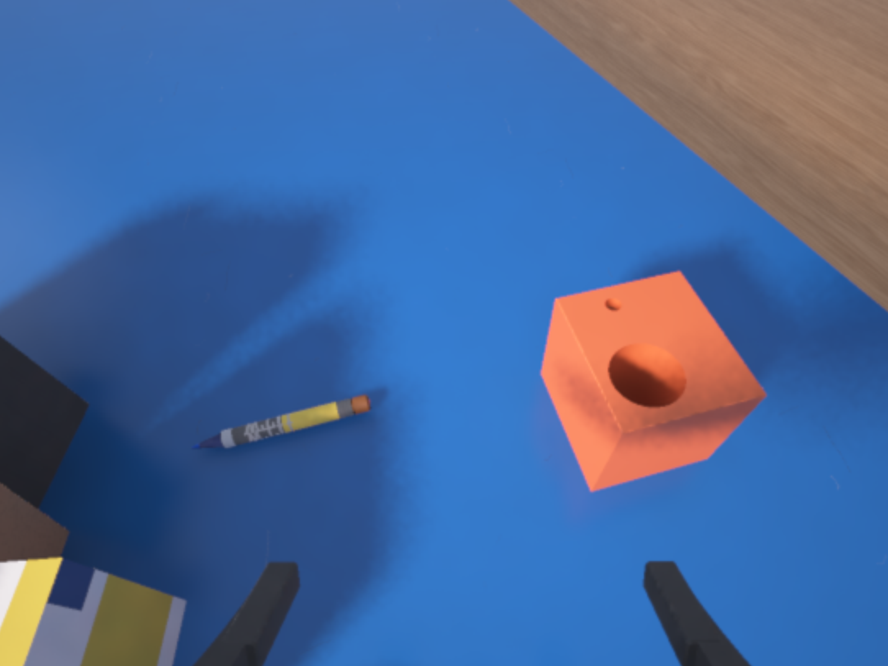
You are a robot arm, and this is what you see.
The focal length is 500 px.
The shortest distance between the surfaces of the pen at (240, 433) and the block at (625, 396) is 9.7 cm.
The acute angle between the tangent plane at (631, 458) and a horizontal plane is 90°.
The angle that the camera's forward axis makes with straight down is 38°.
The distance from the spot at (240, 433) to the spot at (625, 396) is 19.7 cm.
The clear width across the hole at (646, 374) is 3.2 cm.
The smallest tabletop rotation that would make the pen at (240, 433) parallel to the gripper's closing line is 17°.
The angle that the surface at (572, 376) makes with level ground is 90°.
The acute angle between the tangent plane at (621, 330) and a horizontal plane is 0°.
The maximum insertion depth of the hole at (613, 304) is 0.6 cm.
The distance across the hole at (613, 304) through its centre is 0.8 cm.
